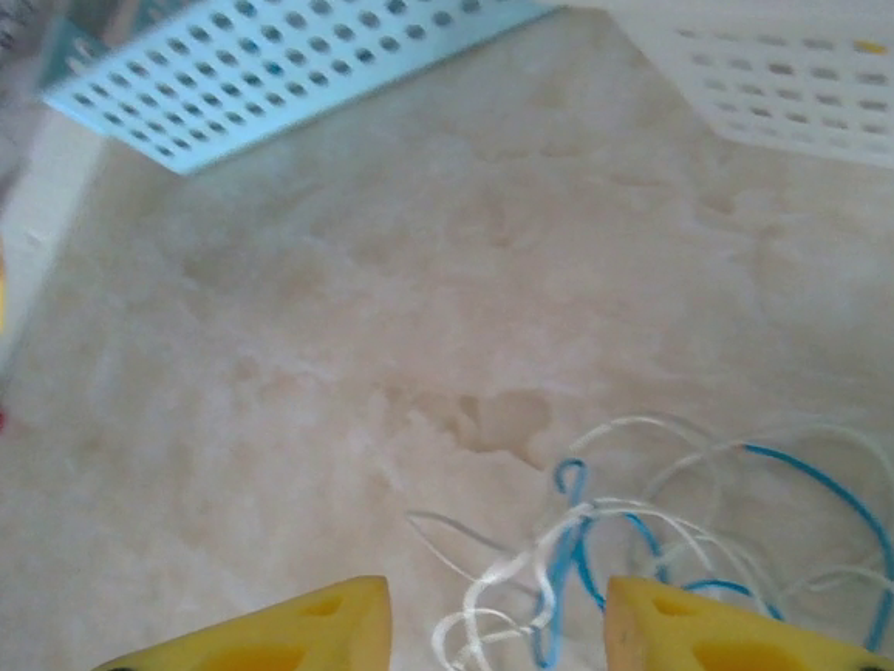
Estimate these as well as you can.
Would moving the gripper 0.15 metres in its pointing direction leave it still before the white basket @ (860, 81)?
nope
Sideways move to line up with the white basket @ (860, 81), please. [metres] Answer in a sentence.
The side-to-side move that centers the gripper on the white basket @ (860, 81) is 0.085 metres right.
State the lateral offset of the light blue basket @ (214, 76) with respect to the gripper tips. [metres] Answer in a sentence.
The lateral offset of the light blue basket @ (214, 76) from the gripper fingertips is 0.141 metres left.
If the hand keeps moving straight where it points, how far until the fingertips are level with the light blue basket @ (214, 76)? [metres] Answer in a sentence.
Along where the gripper points, the separation between its tips and the light blue basket @ (214, 76) is 0.271 metres.
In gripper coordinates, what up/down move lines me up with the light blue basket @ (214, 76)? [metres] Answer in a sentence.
The gripper's vertical error to the light blue basket @ (214, 76), expressed in its own frame, is 0.077 metres up.
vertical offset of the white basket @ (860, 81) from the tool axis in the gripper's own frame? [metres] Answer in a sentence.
The up/down offset of the white basket @ (860, 81) from the tool axis, in the end effector's frame, is 0.074 metres up.
